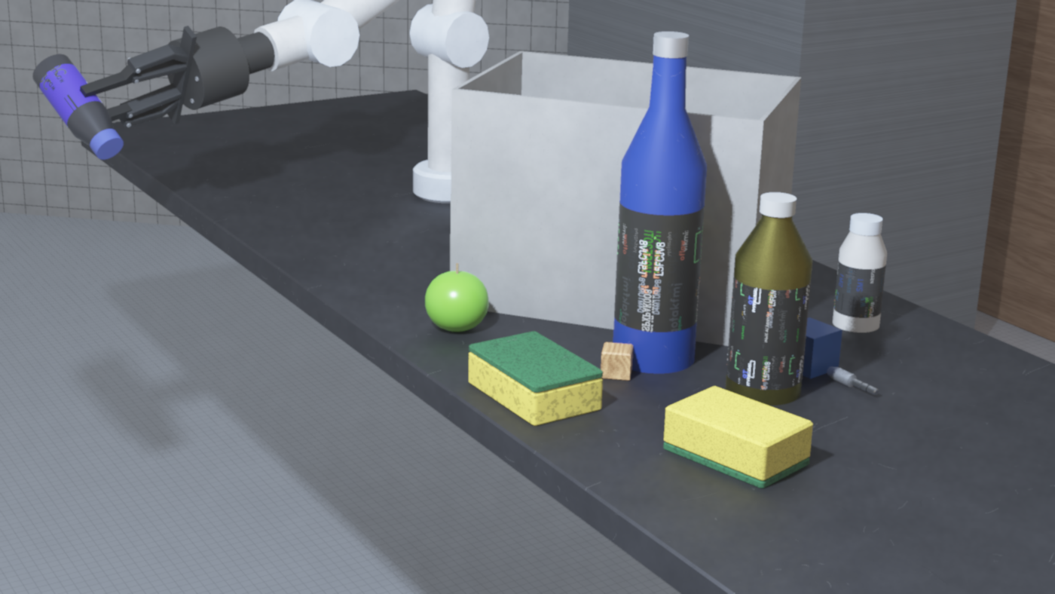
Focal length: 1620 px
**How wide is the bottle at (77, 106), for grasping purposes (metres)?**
0.04 m.

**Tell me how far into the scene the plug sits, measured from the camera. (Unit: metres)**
1.44 m.

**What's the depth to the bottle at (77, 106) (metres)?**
1.62 m.

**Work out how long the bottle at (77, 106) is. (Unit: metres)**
0.12 m.

